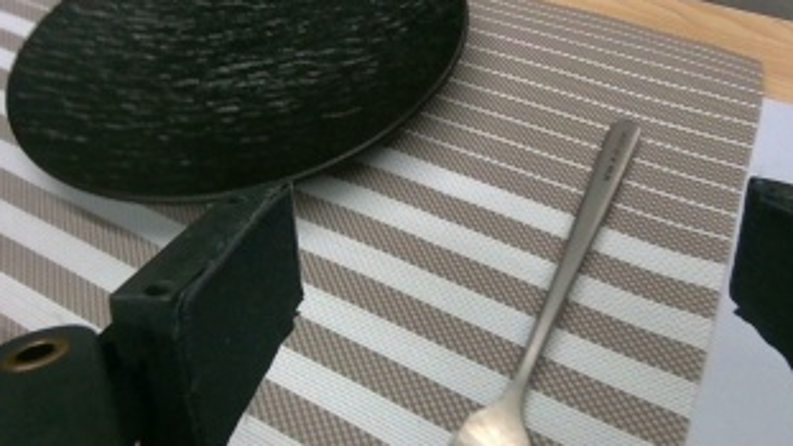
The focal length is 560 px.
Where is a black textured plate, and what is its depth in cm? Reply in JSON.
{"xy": [243, 54], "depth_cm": 26.9}
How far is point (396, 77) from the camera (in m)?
0.244
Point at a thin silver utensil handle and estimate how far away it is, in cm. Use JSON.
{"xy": [623, 138], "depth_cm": 23.5}
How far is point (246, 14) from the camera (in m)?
0.288
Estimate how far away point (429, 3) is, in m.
0.269
